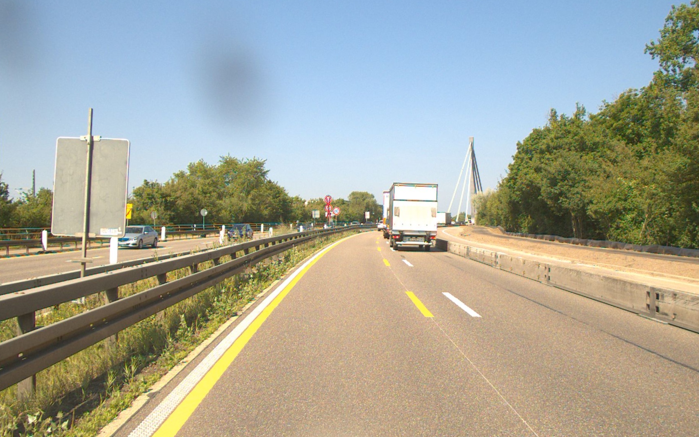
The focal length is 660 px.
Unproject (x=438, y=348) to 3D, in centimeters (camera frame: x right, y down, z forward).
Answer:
(108, 150, 803)

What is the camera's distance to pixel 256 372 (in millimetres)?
6616

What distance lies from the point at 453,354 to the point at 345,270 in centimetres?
1268

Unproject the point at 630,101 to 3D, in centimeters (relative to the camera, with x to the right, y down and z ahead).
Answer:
(2490, -983, 5845)

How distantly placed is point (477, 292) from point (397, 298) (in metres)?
2.31

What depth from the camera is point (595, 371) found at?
271 inches

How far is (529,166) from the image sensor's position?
54.5m

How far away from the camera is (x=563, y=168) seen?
46.3 m

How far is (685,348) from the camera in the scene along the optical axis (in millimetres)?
8140

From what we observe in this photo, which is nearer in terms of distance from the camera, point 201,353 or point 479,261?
point 201,353

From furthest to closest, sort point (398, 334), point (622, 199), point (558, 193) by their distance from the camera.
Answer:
point (558, 193)
point (622, 199)
point (398, 334)

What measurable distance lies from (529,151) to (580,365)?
53.3 metres

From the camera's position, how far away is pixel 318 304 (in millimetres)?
11890

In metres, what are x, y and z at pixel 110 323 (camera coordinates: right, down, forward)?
(-2.32, 0.97, 6.46)

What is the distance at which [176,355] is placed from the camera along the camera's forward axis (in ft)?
22.7

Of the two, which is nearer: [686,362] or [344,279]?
[686,362]

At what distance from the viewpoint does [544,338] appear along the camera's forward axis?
877cm

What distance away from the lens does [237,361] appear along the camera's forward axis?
709 cm

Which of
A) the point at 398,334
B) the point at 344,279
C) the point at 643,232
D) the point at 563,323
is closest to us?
the point at 398,334

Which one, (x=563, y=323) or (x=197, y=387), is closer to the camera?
(x=197, y=387)

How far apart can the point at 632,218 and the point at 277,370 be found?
3684 centimetres

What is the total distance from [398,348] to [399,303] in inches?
167

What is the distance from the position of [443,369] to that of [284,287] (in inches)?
328
